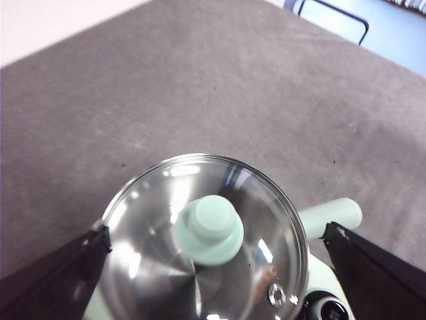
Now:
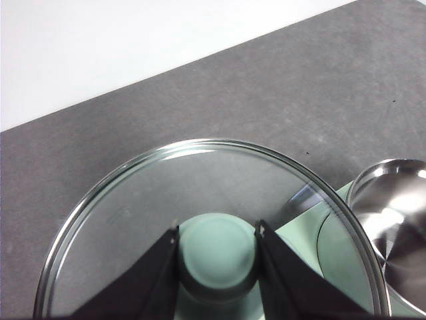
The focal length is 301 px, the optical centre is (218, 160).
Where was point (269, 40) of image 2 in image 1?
[75, 42]
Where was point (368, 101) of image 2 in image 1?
[188, 93]
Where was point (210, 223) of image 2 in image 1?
moved
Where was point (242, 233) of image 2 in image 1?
moved
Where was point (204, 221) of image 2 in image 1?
moved
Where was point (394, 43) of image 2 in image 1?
[212, 29]
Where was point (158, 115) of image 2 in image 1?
out of view
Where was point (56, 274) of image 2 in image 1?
moved
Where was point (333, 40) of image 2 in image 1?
[149, 33]
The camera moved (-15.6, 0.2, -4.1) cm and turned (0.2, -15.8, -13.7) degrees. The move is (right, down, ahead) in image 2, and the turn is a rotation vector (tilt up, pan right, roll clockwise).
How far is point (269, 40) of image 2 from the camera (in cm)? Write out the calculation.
Match in image 1: (75, 42)
Lens distortion: small
With the camera's turn undone = (75, 42) rotated by (-0.2, 15.8, 13.7) degrees = (195, 33)
Parallax in x = 195 − 269 = -74 px
Pixels from centre = 195 − 218 = -23 px
Depth = (focal length × move right − pixels from centre × move ahead) ÷ parallax = (301 × (-15.6) − (-23) × (-4.1)) ÷ (-74) = (-4695.6 − 94.3) ÷ (-74) = -4789.9 ÷ (-74) = 64.7 cm
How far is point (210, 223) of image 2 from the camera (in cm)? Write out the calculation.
Match in image 1: it moved, so can't triangulate
Depth by eye ≈ 10.9 cm
